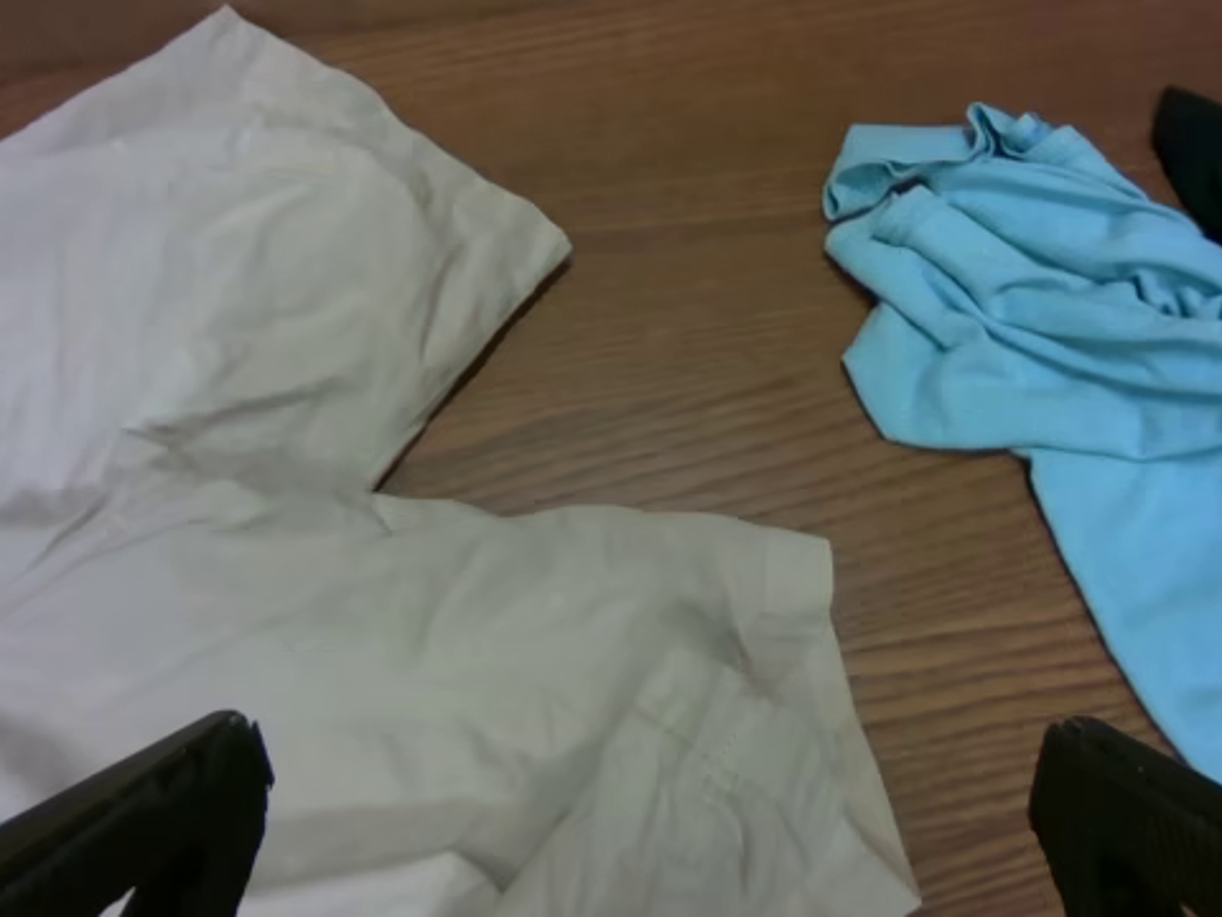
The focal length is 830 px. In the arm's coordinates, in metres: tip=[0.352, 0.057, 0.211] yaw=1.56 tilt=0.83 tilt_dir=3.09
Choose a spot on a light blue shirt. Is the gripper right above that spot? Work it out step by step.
Light blue shirt: at (1078, 342)
Going straight down, the gripper lands at: (624, 792)
Error right in the image ≈ 0.194 m
Error up in the image ≈ 0.181 m
Image right, in the arm's axes = (cos(yaw), sin(yaw)) = (cos(1.56), sin(1.56)) = (0.011, 1.000)
Image up, in the arm's axes = (-sin(yaw), cos(yaw)) = (-1.000, 0.011)
Move = error right · image right + error up · image up = 0.194 · (0.011, 1.000) + 0.181 · (-1.000, 0.011) = (-0.179, 0.196) m
Goal = tip + move = (0.352, 0.057) + (-0.179, 0.196) = (0.173, 0.253) m
Length of the move = √((-0.179)² + 0.196²) = 0.265 m
Lined up (within 0.02 m)? 0.265 ≥ 0.02, so no
